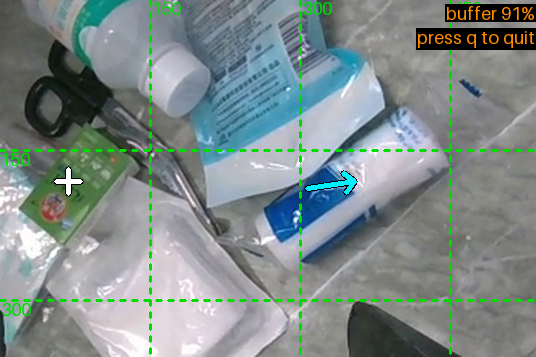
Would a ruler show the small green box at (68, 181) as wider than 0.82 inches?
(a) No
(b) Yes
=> (b) Yes
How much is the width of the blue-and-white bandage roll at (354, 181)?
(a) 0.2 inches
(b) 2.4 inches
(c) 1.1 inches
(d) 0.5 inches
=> (c) 1.1 inches
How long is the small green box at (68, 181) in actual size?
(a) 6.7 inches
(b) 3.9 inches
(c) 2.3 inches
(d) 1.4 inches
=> (c) 2.3 inches
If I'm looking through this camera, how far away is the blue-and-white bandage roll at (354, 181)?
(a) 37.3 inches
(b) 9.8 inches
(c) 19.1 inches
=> (b) 9.8 inches
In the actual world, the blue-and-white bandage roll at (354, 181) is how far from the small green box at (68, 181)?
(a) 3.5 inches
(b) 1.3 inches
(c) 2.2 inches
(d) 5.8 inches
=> (d) 5.8 inches
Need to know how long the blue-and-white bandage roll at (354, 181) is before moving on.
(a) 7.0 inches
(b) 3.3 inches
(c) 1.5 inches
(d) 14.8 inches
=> (b) 3.3 inches
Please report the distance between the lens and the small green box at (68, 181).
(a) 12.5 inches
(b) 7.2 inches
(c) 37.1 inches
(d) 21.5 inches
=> (a) 12.5 inches
